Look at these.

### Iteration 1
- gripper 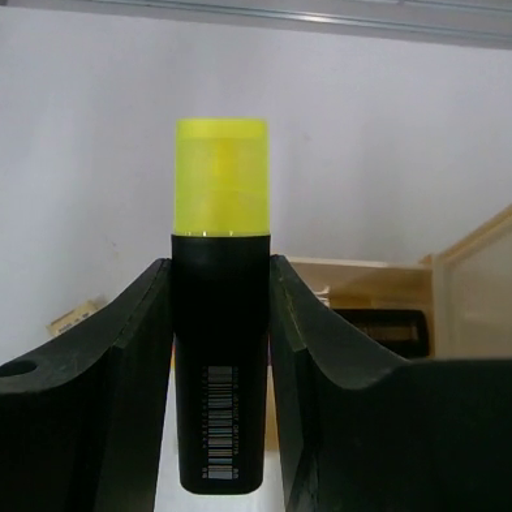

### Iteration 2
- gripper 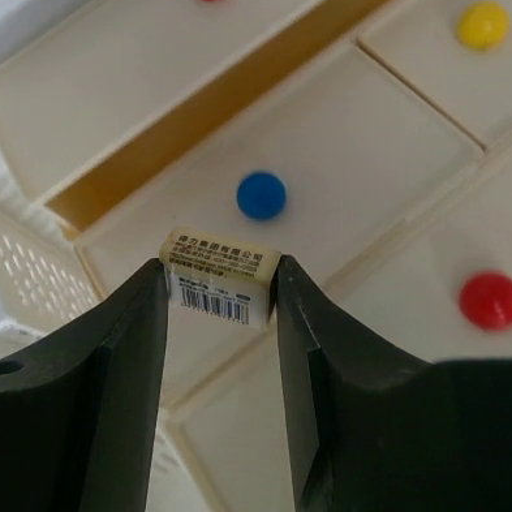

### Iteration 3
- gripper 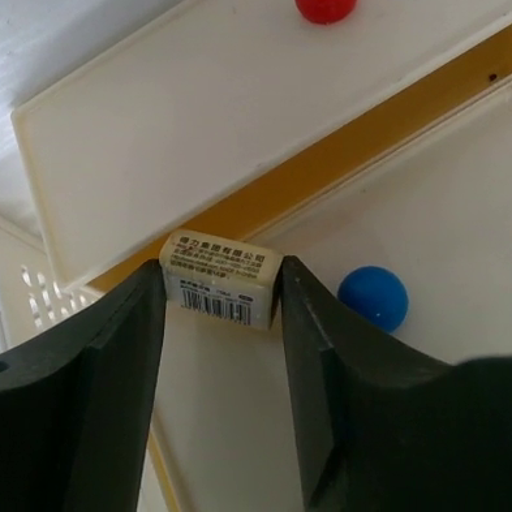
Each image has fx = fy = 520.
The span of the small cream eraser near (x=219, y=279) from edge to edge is 2.2 centimeters.
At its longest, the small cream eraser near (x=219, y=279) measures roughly 3.1 centimeters.
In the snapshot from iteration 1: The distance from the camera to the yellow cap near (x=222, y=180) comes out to 13.7 centimeters.
